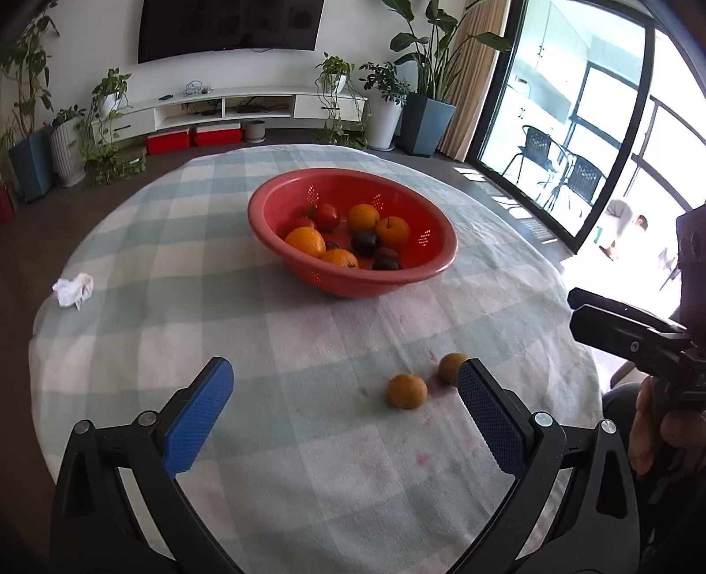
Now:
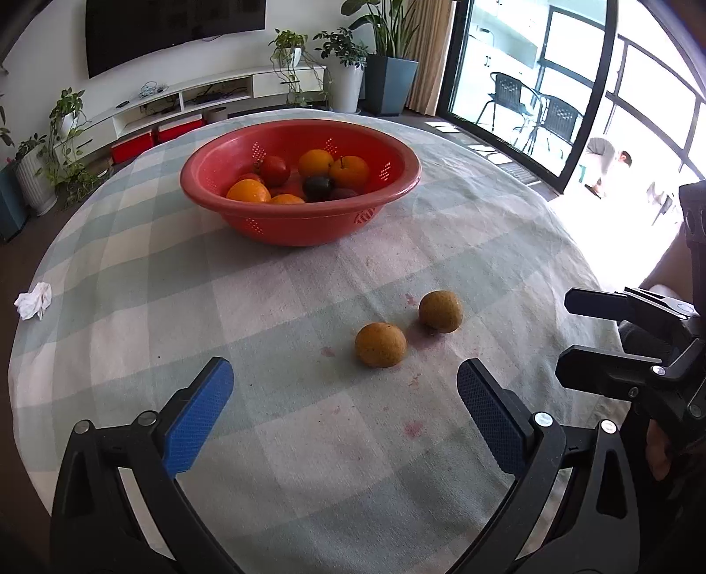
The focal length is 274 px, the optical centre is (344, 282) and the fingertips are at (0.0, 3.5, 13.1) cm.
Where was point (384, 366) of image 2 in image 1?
[406, 408]
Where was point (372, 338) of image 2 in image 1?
[403, 386]
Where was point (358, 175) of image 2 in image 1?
[400, 237]
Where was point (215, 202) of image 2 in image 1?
[280, 247]
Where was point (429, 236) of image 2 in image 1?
[453, 301]
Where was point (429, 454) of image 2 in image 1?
[432, 479]
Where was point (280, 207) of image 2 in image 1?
[340, 268]
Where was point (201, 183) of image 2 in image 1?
[268, 224]
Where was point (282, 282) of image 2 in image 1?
[329, 326]
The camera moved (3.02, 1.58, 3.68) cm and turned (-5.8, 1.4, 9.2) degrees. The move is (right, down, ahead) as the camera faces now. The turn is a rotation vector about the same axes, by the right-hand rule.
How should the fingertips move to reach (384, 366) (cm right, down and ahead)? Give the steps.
Match in image 1: (406, 408)
Lens distortion: too large to triangulate
Depth by eye ≈ 14.6 cm
Right of the camera ≈ 2.2 cm
Down from the camera ≈ 4.7 cm
From the fingertips = (right, down, depth) - fingertips = (2.2, 4.7, 14.6) - (0.0, 3.5, 13.1) = (2.2, 1.2, 1.5) cm
Would closing now pinch that exact spot? maybe
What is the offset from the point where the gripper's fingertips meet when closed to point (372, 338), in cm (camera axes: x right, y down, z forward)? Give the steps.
Match in image 1: (403, 386)
Lens distortion: too large to triangulate
Depth by eye ≈ 14.4 cm
Right of the camera = (x - centre x) · depth / focal length = (372 - 344) · 14.4 / 274 = 1.5 cm
Down from the camera = (y - centre y) · depth / focal length = (338 - 282) · 14.4 / 274 = 2.9 cm
From the fingertips = (right, down, depth) - fingertips = (1.5, 2.9, 14.4) - (0.0, 3.5, 13.1) = (1.5, -0.6, 1.3) cm
Would closing now pinch that exact spot? maybe
